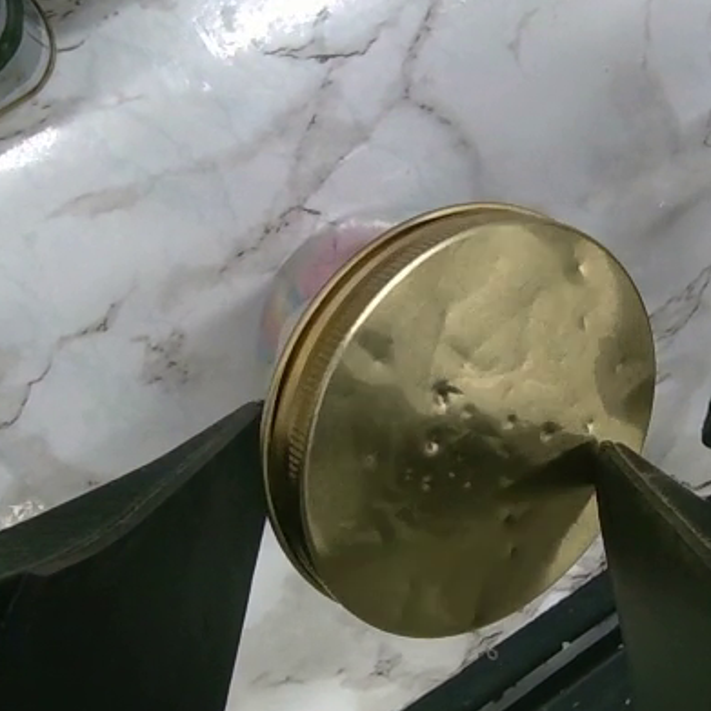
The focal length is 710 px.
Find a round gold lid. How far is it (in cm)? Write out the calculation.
Position in the image: (453, 377)
Edge pixels: (354, 611), (552, 222)
Span in the image = sqrt((552 - 354)^2 + (611 - 222)^2) = 436 px
Real span ≈ 7.7 cm
Distance = focal length * real span / span in the image = 710 * 7.7 / 436 = 12.5 cm
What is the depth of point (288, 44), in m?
0.176
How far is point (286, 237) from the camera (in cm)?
18.7
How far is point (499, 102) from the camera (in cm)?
20.0
